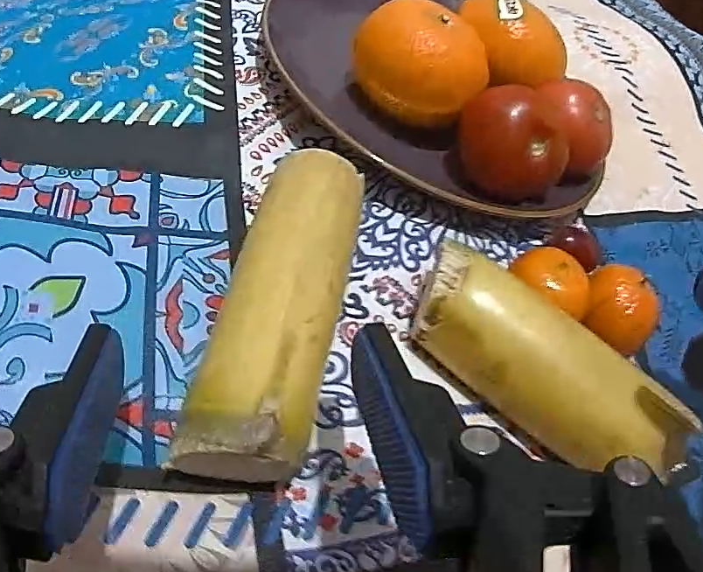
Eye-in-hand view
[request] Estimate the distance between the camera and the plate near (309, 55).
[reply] Maybe 0.237 m.
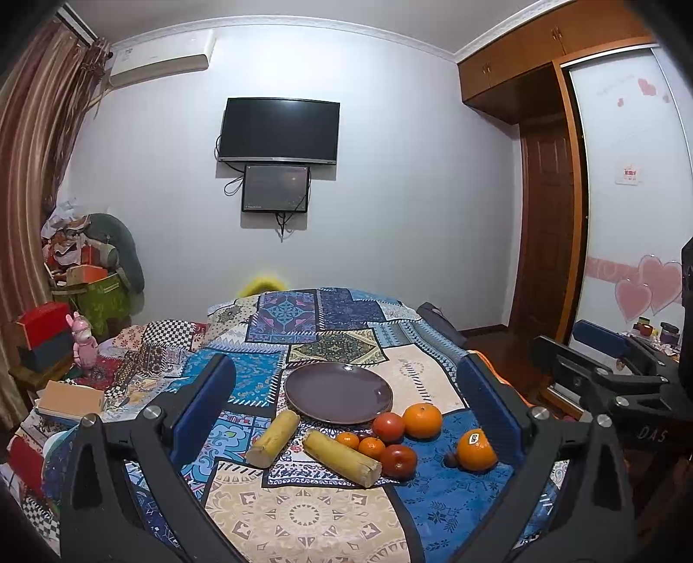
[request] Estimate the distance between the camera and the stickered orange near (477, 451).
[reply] Maybe 0.269 m.
